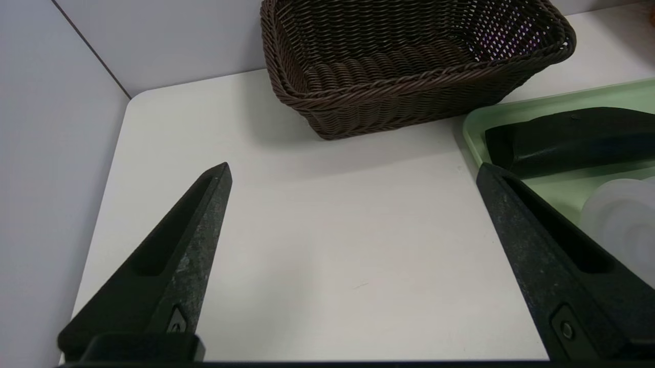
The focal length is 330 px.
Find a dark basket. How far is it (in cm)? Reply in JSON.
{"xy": [383, 64], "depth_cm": 45.0}
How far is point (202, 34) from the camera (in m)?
0.435
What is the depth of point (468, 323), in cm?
27.8
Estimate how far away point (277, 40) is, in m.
0.369
